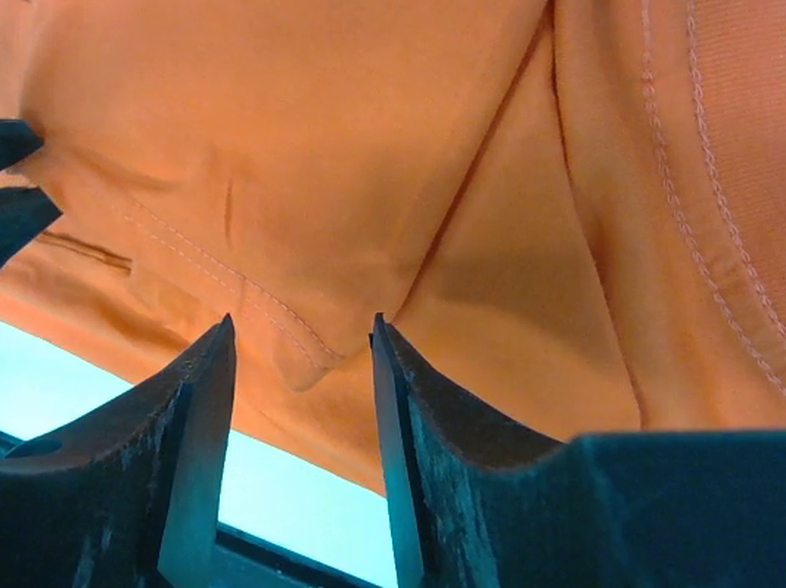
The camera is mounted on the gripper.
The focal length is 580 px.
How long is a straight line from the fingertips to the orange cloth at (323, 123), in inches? Around 2.3 in to the orange cloth at (323, 123).
